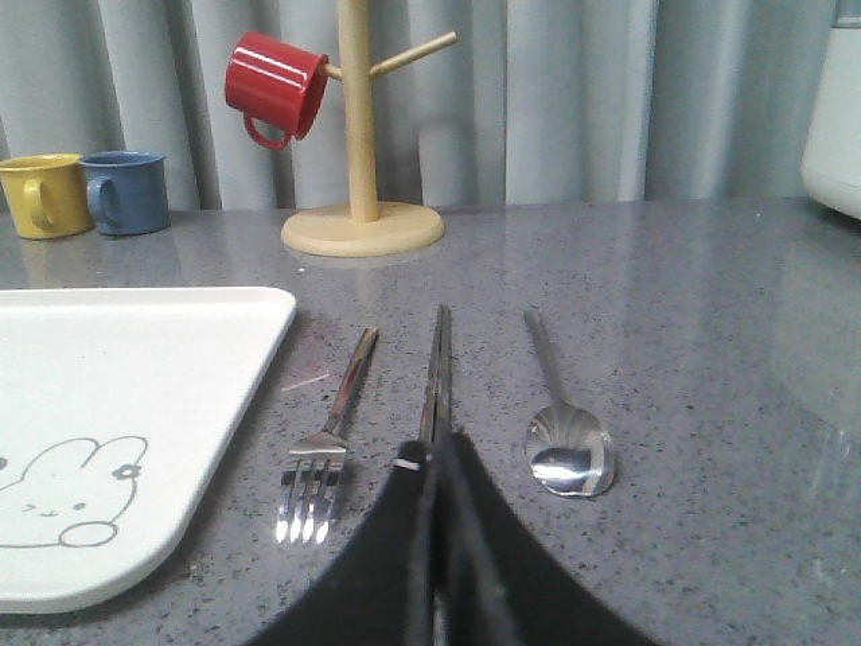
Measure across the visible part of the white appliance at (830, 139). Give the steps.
Actual size: about 14.6 cm
Edges: (830, 31), (830, 207)
Size in the image = 207 - 31 = 176 px
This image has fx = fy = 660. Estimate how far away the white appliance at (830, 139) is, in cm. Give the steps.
Depth = focal length * actual size / size in the image = 660 * 14.6 / 176 = 54.8 cm
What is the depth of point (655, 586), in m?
0.219
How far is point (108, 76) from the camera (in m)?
0.686
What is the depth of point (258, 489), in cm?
27.1
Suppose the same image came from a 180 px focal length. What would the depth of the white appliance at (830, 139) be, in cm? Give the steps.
Depth = focal length * actual size / size in the image = 180 * 14.6 / 176 = 14.9 cm
